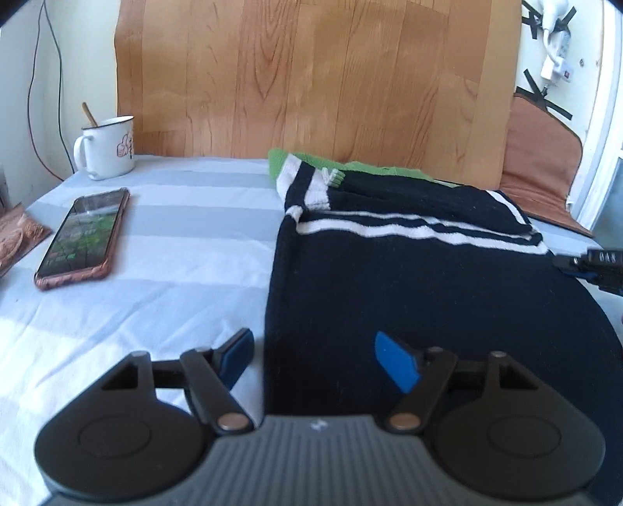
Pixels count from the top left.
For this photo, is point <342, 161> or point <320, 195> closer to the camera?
Point <320, 195>.
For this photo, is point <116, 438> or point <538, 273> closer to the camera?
Point <116, 438>.
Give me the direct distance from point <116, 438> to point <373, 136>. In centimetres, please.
52.5 cm.
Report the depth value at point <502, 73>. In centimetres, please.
38.8 cm.
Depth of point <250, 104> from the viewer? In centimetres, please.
42.2 cm.
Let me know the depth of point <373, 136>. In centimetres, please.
47.2 cm.
